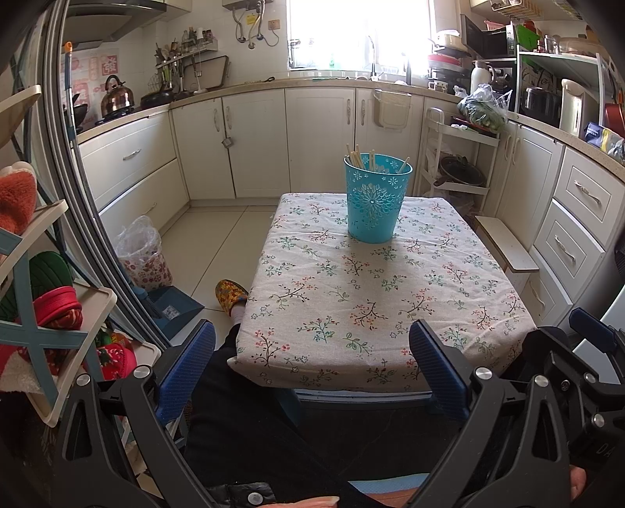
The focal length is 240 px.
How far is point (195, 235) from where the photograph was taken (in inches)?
51.52

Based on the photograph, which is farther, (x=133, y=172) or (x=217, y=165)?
(x=217, y=165)

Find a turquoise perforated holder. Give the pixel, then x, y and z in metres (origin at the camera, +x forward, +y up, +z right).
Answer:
[373,199], at (0.425, 0.099, 0.115)

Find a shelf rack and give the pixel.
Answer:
[44, 337]

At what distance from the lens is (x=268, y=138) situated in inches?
48.57

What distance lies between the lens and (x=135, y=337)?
0.386 metres

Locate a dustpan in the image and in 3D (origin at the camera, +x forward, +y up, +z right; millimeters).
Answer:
(172,309), at (872, -232, -581)

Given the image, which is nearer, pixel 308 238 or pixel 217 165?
pixel 308 238

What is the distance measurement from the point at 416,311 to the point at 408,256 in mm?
140

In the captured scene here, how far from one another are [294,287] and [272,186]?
1.146 m

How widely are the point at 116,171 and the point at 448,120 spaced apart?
5.543ft

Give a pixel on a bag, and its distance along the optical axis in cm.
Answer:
[143,258], 79.4 cm

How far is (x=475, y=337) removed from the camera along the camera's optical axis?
288 millimetres

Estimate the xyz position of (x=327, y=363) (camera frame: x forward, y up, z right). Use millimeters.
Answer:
(284, -139, 22)

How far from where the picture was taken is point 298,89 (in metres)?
1.044

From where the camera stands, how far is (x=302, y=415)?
559 millimetres

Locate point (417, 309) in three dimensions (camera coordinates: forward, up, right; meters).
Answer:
(0.348, -0.088, 0.168)

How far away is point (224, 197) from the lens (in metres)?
1.500

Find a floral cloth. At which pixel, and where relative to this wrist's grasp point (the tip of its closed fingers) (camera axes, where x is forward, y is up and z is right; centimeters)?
[383, 297], offset (24.3, -3.6, 11.8)

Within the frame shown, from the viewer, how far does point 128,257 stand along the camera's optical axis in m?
0.766

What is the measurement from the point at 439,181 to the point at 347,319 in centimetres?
94.4

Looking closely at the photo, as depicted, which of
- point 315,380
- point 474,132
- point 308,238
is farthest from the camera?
point 474,132
